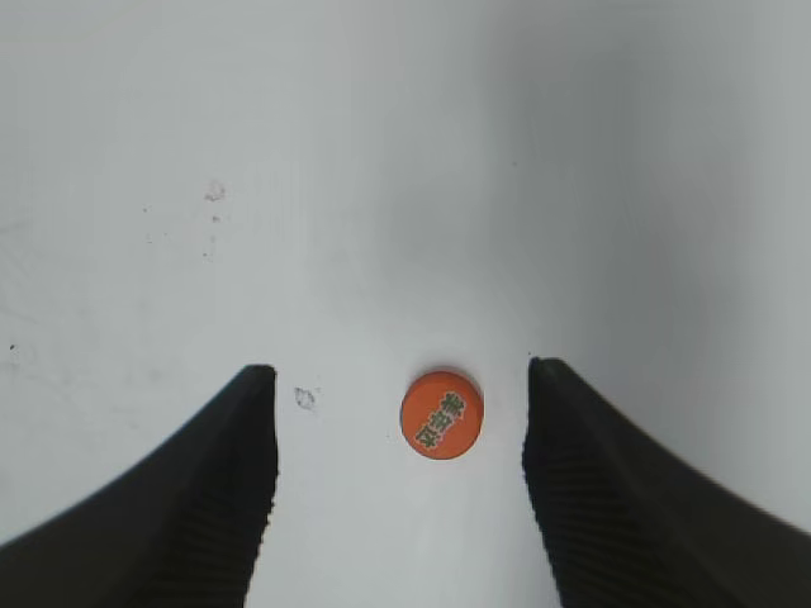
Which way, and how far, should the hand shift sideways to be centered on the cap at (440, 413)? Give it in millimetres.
Looks like 14 mm to the right.
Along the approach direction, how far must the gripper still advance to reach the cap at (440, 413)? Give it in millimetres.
That'd be 77 mm.
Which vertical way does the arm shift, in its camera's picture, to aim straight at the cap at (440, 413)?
Down, in the image.
